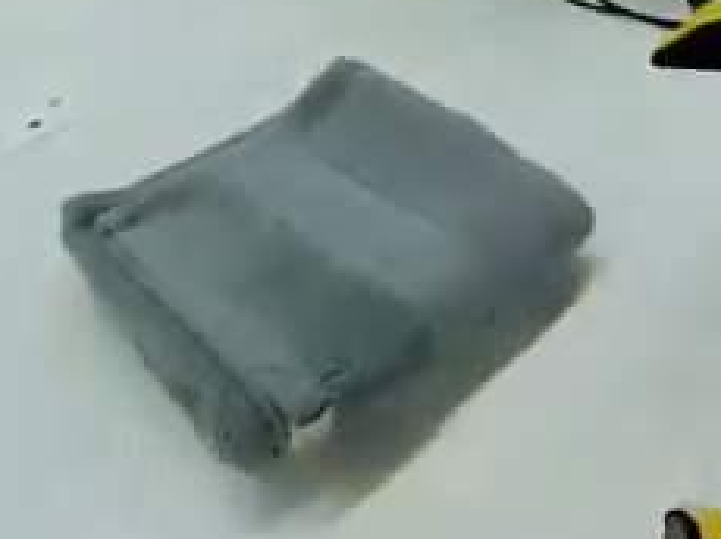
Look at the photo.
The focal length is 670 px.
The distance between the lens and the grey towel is 26.6 centimetres.
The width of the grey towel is 18.5 centimetres.
